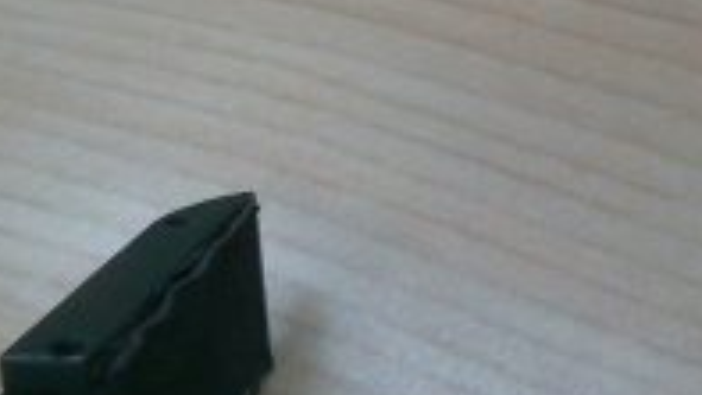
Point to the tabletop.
(x=604, y=26)
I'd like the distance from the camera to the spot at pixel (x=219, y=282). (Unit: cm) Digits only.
8.3
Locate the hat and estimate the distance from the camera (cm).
Not in the image.
